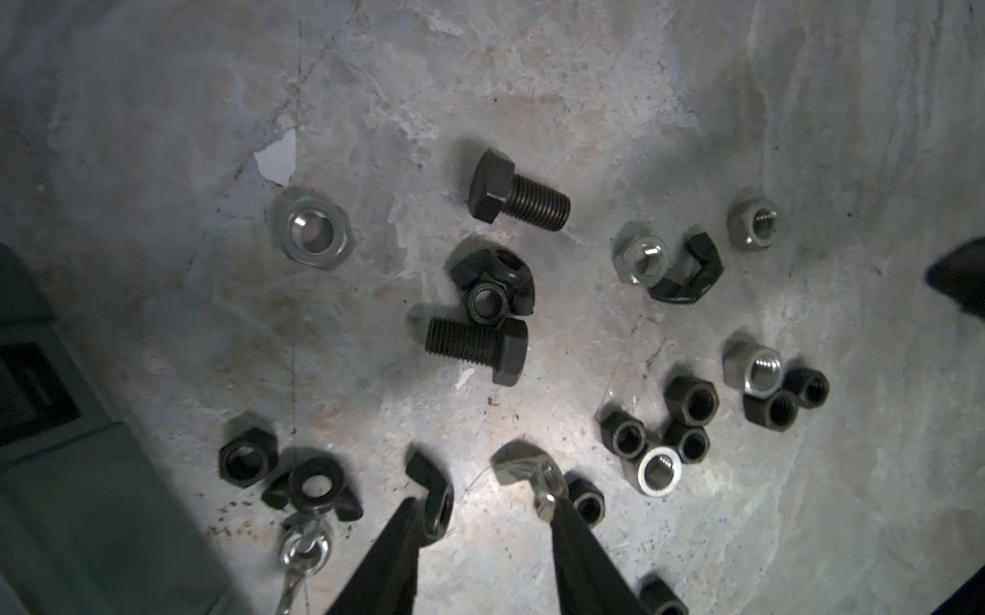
Prompt: What forward distance along the approach axis separates the fingertips from the screw located at (500, 190)?
a: 7.4 centimeters
b: 5.3 centimeters
Response: a

Prompt: Looking at the image, is the silver nut located at (754, 216) situated on the gripper's left or right?
a: left
b: right
Response: b

Prompt: L/R offset to the black nut located at (248, 457) from the tips?
a: 9.5 centimeters left
b: 9.5 centimeters right
Response: a

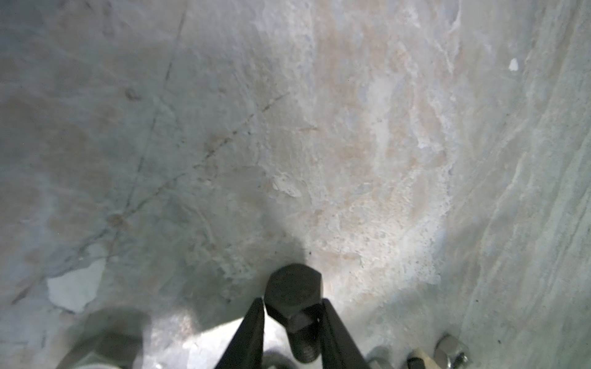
Prompt: L/R offset to the black hex-head screw located at (294, 285) from the tips, in centimeters?
Response: 0.2 centimeters right

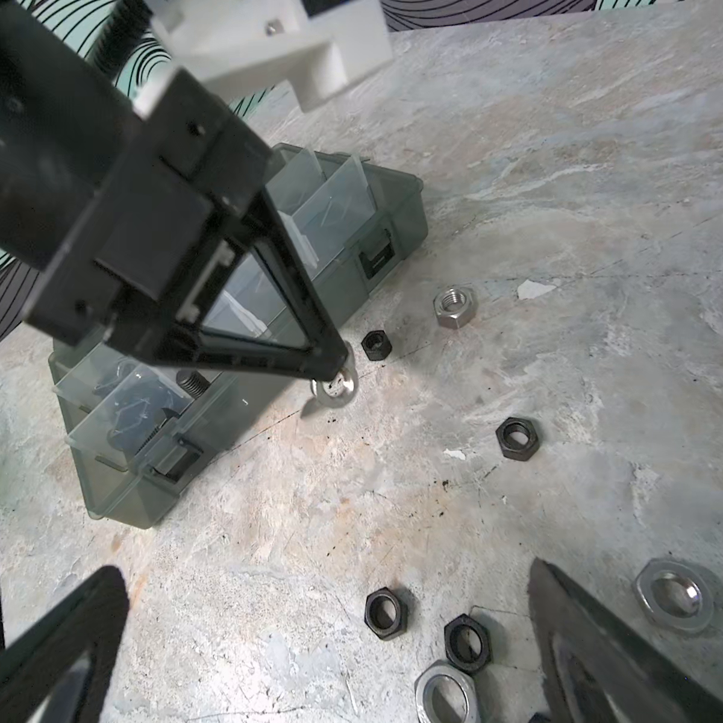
Prompt: L/R offset to the black nut located at (517, 428) from the tips?
a: 10.2 centimeters right
b: 10.2 centimeters left
Response: a

